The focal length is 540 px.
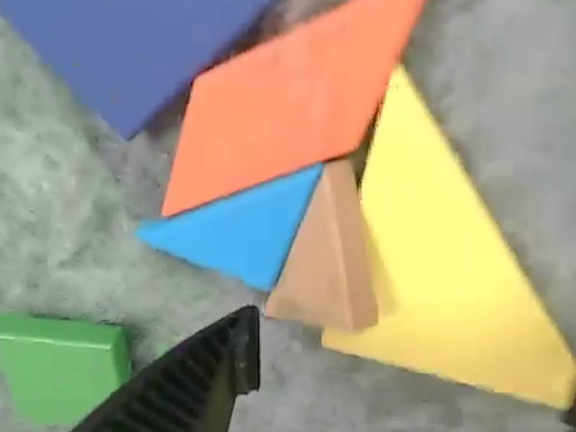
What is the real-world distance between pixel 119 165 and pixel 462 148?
0.257ft

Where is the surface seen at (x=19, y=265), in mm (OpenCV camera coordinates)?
(-72, 13, 147)

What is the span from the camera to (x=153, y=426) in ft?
0.285

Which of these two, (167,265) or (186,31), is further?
(167,265)

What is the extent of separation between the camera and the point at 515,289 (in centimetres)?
11.9

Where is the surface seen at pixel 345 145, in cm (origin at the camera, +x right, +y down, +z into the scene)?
(1.2, -1.4, 11.0)

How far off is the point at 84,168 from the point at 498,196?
0.096 metres

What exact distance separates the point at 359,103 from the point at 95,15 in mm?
53

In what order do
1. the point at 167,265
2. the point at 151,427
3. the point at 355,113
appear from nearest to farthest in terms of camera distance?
the point at 151,427
the point at 355,113
the point at 167,265

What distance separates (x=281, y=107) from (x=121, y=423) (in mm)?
65

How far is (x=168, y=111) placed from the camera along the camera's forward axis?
122mm

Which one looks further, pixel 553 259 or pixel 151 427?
pixel 553 259

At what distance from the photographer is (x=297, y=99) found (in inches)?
4.24

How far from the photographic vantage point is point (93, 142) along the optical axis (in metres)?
0.128

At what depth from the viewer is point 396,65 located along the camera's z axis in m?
0.103

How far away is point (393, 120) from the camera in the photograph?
0.107 metres

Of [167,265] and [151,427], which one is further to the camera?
[167,265]

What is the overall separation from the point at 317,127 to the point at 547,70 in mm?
46

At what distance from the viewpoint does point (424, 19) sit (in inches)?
4.18

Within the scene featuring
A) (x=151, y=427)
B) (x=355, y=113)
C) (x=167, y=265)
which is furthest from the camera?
(x=167, y=265)

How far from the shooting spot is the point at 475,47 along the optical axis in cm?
10.7

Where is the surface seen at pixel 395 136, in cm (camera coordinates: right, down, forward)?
(2.1, -1.6, 10.8)

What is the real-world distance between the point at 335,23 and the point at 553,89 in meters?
0.046
